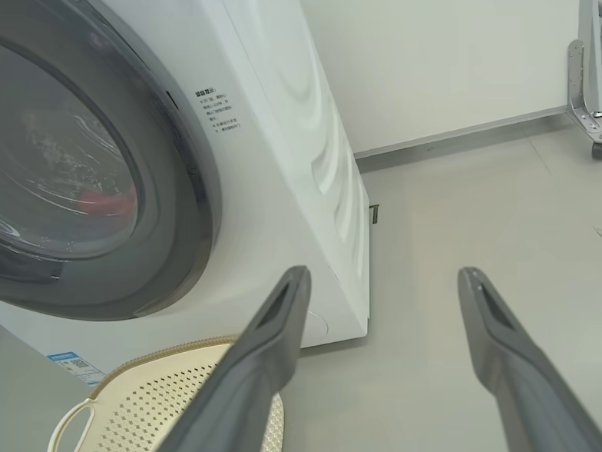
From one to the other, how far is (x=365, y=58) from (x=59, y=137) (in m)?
0.651

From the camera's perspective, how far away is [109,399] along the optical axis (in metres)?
0.611

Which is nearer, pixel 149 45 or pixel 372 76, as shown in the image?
pixel 149 45

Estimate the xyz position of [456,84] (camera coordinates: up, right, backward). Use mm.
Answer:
(351, 384, -891)

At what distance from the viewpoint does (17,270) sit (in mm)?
575

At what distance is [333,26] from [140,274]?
0.685 m

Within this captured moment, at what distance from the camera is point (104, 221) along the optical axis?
23.32 inches

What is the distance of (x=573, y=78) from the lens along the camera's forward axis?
0.818 m

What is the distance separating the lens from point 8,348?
1078 mm

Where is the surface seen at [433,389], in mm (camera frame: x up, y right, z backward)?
(-241, 193, -518)

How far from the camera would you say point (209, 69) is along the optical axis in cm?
38.5

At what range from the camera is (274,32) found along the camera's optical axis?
1.719 ft

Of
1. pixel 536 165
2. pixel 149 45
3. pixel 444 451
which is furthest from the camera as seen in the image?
pixel 536 165

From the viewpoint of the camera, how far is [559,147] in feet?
2.805

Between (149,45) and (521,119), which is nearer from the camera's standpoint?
(149,45)

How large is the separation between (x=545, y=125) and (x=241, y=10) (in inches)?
35.55

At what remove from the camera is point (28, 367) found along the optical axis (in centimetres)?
98.0

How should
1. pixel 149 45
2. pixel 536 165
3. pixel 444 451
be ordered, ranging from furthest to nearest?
pixel 536 165 → pixel 444 451 → pixel 149 45

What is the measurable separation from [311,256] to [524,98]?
75.0cm

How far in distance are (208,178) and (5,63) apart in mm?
228

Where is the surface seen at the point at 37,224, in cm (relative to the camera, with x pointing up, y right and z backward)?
(0.2, -37.3, -60.0)

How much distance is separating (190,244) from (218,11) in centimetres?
24.9

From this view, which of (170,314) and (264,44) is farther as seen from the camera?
(170,314)
